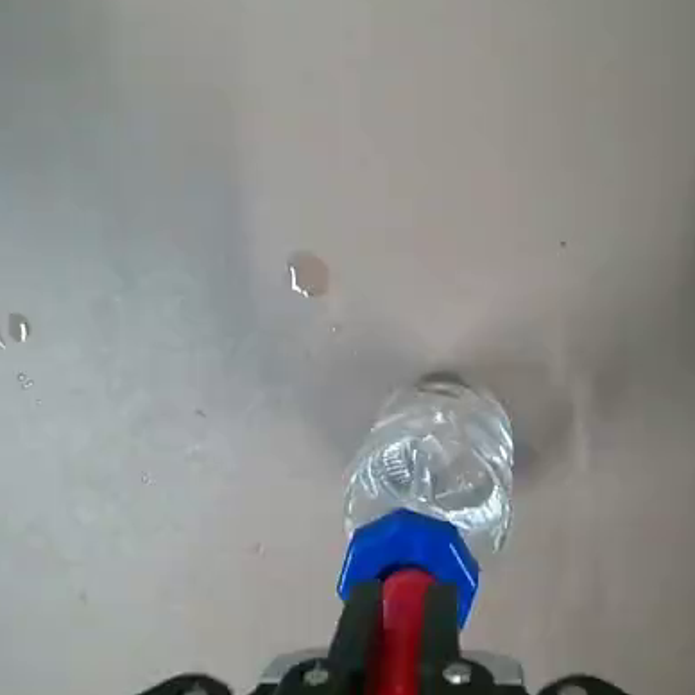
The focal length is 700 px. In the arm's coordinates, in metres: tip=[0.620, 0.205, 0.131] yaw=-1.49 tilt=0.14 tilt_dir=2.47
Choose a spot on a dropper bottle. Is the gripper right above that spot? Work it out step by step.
Dropper bottle: pixel (429, 461)
Going straight down, the gripper lands at: (417, 579)
Error right in the picture ~ -0.002 m
Error up in the picture ~ 0.015 m
Picture right, in the arm's axes = (cos(yaw), sin(yaw)) = (cos(-1.49), sin(-1.49)) = (0.081, -0.997)
Picture up, in the arm's axes = (-sin(yaw), cos(yaw)) = (0.997, 0.081)
Move = error right * picture right + error up * picture up = -0.002 * (0.081, -0.997) + 0.015 * (0.997, 0.081) = (0.015, 0.003) m
Goal = tip + move = (0.620, 0.205) + (0.015, 0.003) = (0.635, 0.208) m
Length of the move = sqrt(0.015**2 + 0.003**2) = 0.015 m
Lined up (within 0.02 m)? 0.015 < 0.02, so yes
